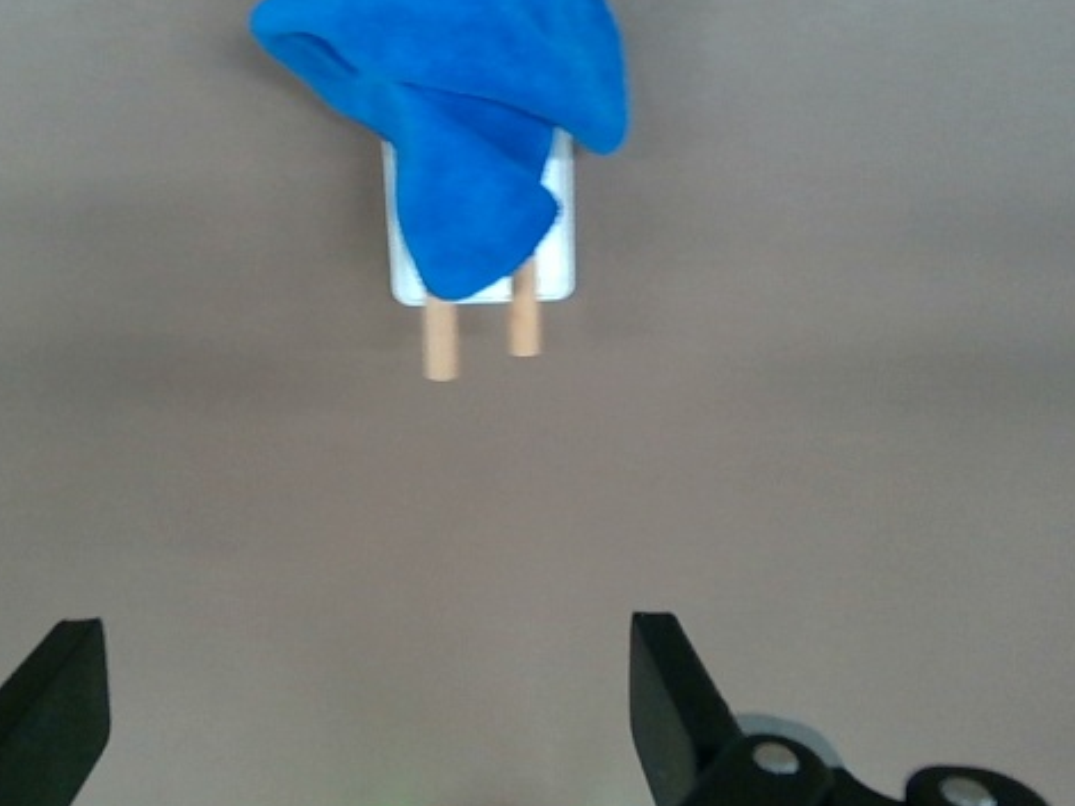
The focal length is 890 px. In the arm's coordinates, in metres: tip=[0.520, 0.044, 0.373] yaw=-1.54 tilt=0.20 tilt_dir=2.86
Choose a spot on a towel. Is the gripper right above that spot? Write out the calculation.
Towel: at (450, 23)
Going straight down, the gripper lands at: (438, 287)
Gap right in the picture ≈ 0.007 m
Gap up in the picture ≈ 0.113 m
Picture right, in the arm's axes = (cos(yaw), sin(yaw)) = (cos(-1.54), sin(-1.54)) = (0.031, -1.000)
Picture up, in the arm's axes = (-sin(yaw), cos(yaw)) = (1.000, 0.031)
Move = gap right × picture right + gap up × picture up = 0.007 × (0.031, -1.000) + 0.113 × (1.000, 0.031) = (0.113, -0.003) m
Goal = tip + move = (0.520, 0.044) + (0.113, -0.003) = (0.633, 0.041) m
Length of the move = √(0.113² + (-0.003)²) = 0.113 m
Lined up (within 0.02 m)? 0.113 ≥ 0.02, so no
